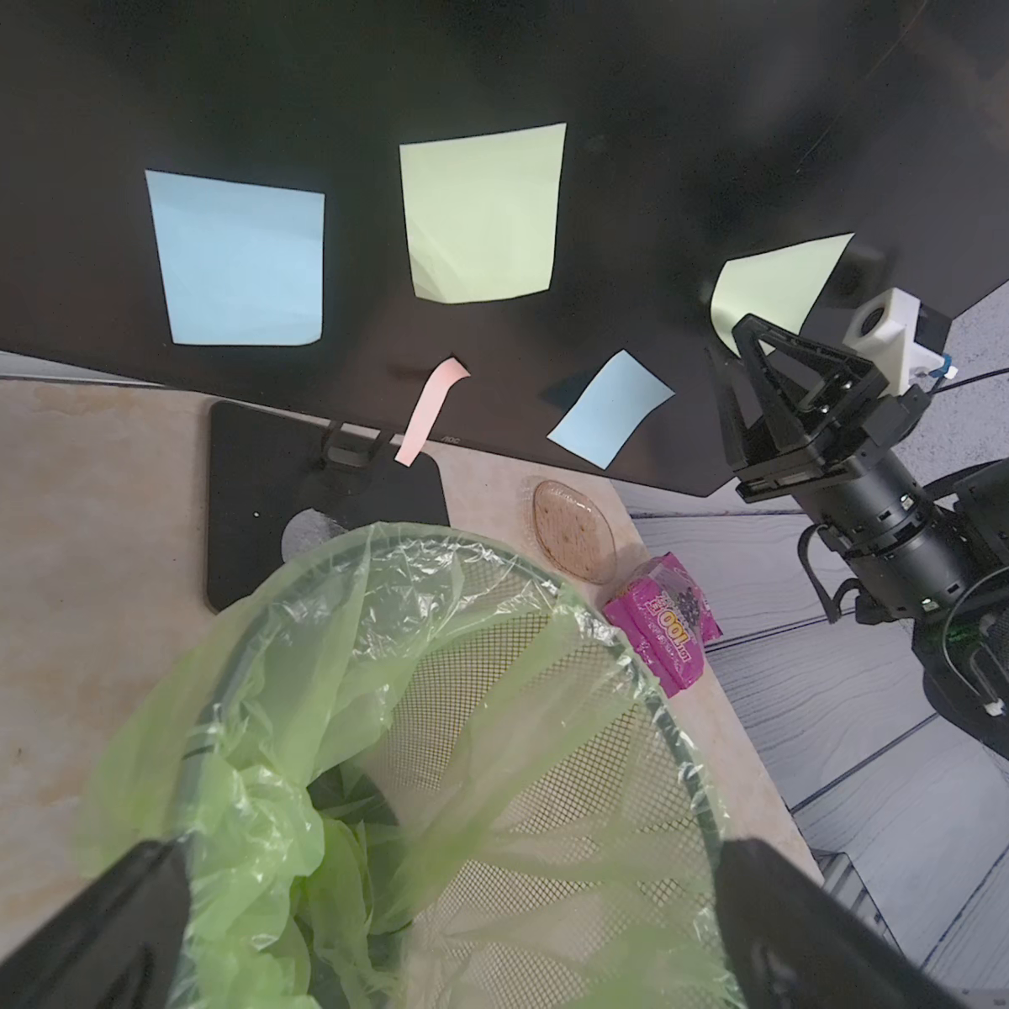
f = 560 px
How wide does the hand have to open to take the pale green sticky note at (x=478, y=183)? -> 0.073 meters
Does a 0.049 meters opening suffice to grasp the blue sticky note at (x=237, y=236) across its width? Reply YES or NO. -> NO
How far into the scene is the blue sticky note at (x=237, y=236), counting from the camera? -> 0.265 meters
Checking: how far is the pale green sticky note at (x=478, y=183) from my camera right now? -> 0.260 meters
